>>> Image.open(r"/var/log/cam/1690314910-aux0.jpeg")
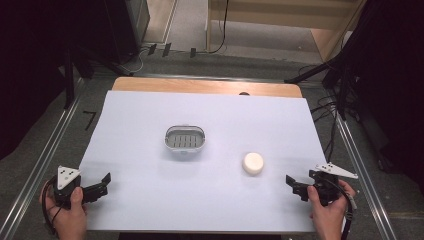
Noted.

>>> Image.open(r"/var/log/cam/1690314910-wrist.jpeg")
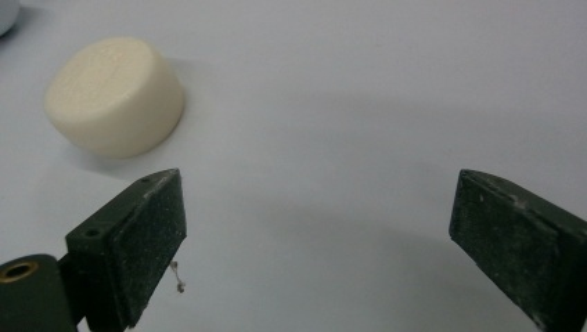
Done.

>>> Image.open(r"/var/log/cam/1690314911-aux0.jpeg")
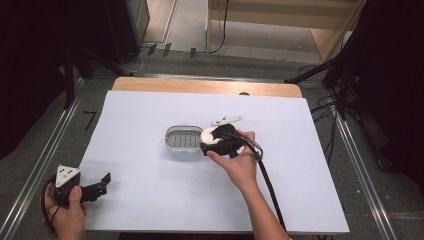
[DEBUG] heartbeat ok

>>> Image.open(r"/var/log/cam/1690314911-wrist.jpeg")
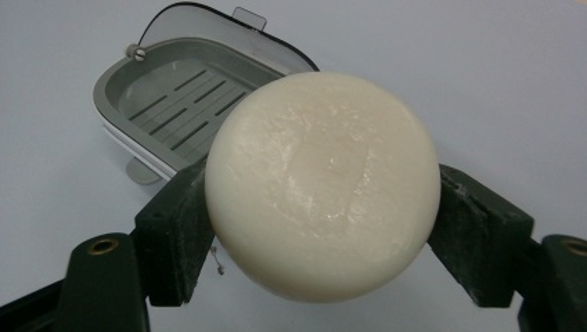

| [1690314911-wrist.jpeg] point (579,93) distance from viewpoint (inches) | 8 |
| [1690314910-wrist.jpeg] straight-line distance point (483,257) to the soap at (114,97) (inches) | 6 |
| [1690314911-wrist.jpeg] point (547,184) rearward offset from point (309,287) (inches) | 4 |
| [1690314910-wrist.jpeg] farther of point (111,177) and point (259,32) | point (259,32) |
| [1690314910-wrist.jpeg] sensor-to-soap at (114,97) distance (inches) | 6 |
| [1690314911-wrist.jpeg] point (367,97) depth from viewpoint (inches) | 3 |
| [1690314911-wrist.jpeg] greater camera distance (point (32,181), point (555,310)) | point (32,181) |
